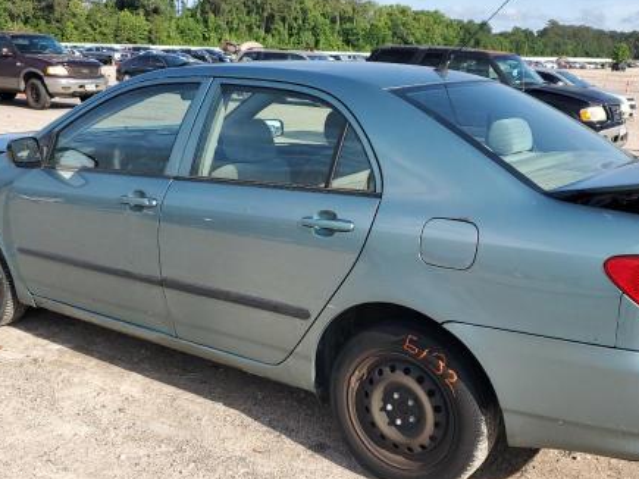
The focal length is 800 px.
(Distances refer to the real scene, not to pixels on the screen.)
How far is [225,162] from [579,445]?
1.93 m

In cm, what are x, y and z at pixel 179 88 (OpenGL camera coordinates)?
(-68, 73, -391)

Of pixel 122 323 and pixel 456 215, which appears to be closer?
pixel 456 215

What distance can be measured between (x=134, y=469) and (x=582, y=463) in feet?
6.31

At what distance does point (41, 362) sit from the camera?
4.45 metres

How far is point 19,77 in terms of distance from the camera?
2001 cm

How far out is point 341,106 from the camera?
3318 mm

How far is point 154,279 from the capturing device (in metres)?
3.81

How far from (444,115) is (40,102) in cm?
1844

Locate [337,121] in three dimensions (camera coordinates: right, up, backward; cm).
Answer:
(7, 49, -333)

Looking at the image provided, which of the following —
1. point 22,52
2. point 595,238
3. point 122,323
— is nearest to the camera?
point 595,238

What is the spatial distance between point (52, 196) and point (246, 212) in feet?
4.44

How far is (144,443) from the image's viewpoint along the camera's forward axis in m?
3.58

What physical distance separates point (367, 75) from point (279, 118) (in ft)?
1.54

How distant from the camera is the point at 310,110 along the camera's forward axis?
3.49m

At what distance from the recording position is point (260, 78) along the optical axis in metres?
3.65

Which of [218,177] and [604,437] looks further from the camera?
[218,177]

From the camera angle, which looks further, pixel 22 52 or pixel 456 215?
pixel 22 52

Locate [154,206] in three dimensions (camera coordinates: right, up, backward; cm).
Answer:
(-77, 15, -375)

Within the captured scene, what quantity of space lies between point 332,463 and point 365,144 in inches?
53.9

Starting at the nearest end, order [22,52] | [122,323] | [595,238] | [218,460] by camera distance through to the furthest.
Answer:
[595,238] < [218,460] < [122,323] < [22,52]

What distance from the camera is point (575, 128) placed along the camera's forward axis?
12.7 feet

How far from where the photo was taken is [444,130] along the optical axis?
10.1 feet
